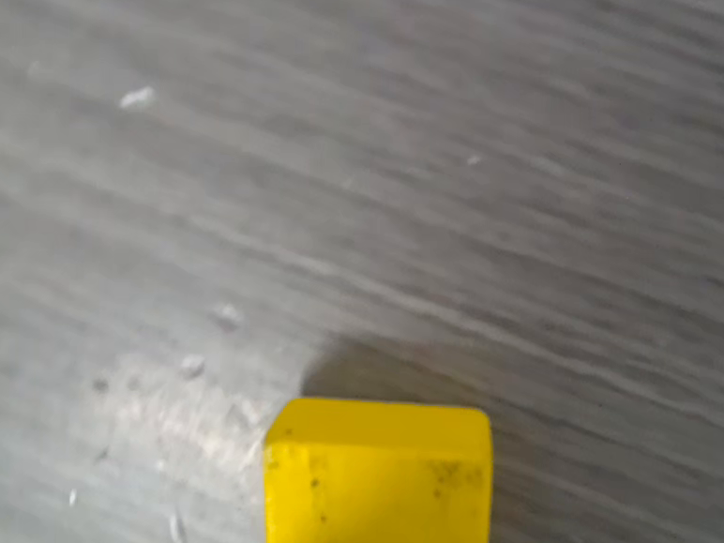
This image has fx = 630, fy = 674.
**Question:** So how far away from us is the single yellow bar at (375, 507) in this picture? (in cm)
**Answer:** The depth is 7.5 centimetres.

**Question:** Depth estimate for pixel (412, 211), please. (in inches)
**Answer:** I'd say 3.3 inches.

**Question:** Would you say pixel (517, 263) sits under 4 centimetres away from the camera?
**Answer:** No

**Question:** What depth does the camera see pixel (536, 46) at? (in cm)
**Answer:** Approximately 7.6 centimetres.

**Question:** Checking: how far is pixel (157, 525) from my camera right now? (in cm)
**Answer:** Its depth is about 10.6 centimetres.

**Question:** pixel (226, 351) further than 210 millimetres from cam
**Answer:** No

